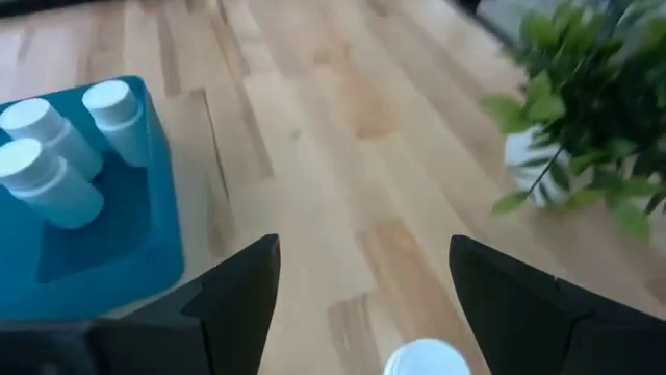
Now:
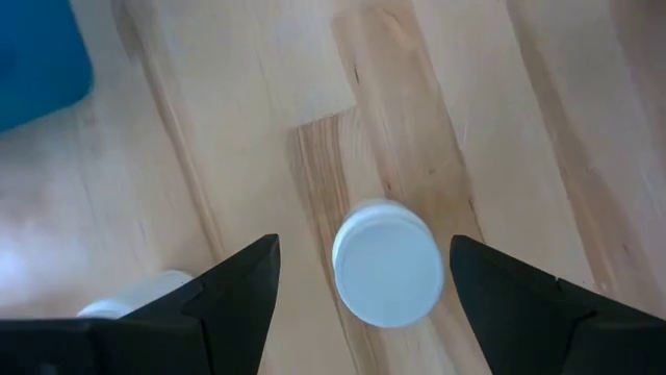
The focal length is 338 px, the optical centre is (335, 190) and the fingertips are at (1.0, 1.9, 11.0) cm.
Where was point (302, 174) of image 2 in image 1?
[341, 343]
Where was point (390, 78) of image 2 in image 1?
[400, 268]
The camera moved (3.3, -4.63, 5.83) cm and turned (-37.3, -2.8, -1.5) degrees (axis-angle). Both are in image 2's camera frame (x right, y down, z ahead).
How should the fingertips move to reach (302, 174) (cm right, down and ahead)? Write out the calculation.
Same point in image 1: (341, 343)
Lens distortion: small
With the camera's turn undone = (341, 343) rotated by (37.3, 2.8, 1.5) degrees = (356, 113)
Parallax in y = 113 − 174 = -61 px
Pixels from centre = 113 − 190 = -77 px
Depth = (focal length × move down − pixels from centre × move ahead) ÷ parallax = (338 × (-4.63) − (-77) × 5.83) ÷ (-61) = (-1564.94 − (-448.91)) ÷ (-61) = -1116.03 ÷ (-61) = 18.3 cm
Right of the camera = (x − centre x) × depth ÷ focal length = (302 − 335) × 18.3 ÷ 338 = -1.8 cm
Down from the camera = (y − centre y) × depth ÷ focal length = (174 − 190) × 18.3 ÷ 338 = -0.9 cm
From the fingertips = (right, down, depth) − fingertips = (-1.8, -0.9, 18.3) − (1.0, 1.9, 11.0) = (-2.8, -2.8, 7.3) cm
Is that point where the fingertips would close? no
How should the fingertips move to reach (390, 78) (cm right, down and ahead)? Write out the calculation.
Same point in image 1: (400, 268)
Lens distortion: small
With the camera's turn undone = (400, 268) rotated by (37.3, 2.8, 1.5) degrees = (424, 39)
Parallax in y = 39 − 78 = -39 px
Pixels from centre = 39 − 190 = -151 px
Depth = (focal length × move down − pixels from centre × move ahead) ÷ parallax = (338 × (-4.63) − (-151) × 5.83) ÷ (-39) = (-1564.94 − (-880.33)) ÷ (-39) = -684.61 ÷ (-39) = 17.6 cm
Right of the camera = (x − centre x) × depth ÷ focal length = (390 − 335) × 17.6 ÷ 338 = 2.9 cm
Down from the camera = (y − centre y) × depth ÷ focal length = (78 − 190) × 17.6 ÷ 338 = -5.8 cm
From the fingertips = (right, down, depth) − fingertips = (2.9, -5.8, 17.6) − (1.0, 1.9, 11.0) = (1.9, -7.7, 6.6) cm
Is that point where the fingertips would close? no
